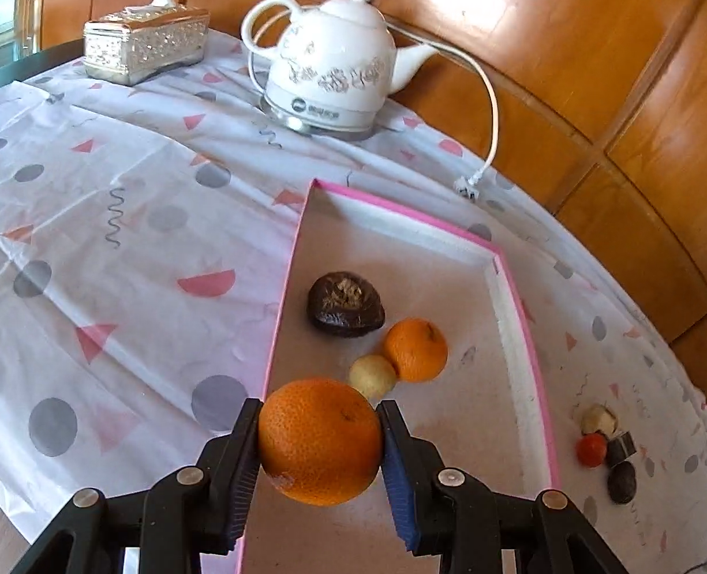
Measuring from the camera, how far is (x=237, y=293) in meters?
0.213

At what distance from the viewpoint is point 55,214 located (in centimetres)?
19.2

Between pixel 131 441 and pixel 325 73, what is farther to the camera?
pixel 325 73

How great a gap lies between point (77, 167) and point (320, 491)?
1.055 ft

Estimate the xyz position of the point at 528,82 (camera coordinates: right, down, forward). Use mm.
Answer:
(245, -283, 386)

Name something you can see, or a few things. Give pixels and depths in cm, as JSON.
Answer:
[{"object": "small fruit", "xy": [373, 375], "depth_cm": 18.4}, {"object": "kettle", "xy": [333, 69], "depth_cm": 33.1}, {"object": "clothed table", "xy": [90, 259], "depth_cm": 18.4}, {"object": "mandarin", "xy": [415, 349], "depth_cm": 19.3}, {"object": "tissue box", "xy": [145, 43], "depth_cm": 32.8}, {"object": "orange", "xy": [320, 441], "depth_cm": 8.6}]

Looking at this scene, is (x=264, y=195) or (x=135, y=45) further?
(x=135, y=45)

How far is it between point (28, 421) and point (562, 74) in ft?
2.046

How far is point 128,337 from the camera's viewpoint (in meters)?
0.165

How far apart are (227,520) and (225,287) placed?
0.171 m

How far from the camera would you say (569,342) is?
343mm

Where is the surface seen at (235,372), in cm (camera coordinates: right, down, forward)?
(-6.3, 4.6, 17.9)

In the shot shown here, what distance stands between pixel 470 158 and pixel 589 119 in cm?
19.6

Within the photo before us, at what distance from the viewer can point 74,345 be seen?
5.79 inches

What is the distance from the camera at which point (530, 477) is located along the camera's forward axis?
195mm

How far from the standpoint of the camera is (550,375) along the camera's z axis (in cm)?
29.2

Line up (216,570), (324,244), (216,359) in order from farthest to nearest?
(324,244) → (216,359) → (216,570)

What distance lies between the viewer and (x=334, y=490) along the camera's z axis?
0.084 metres
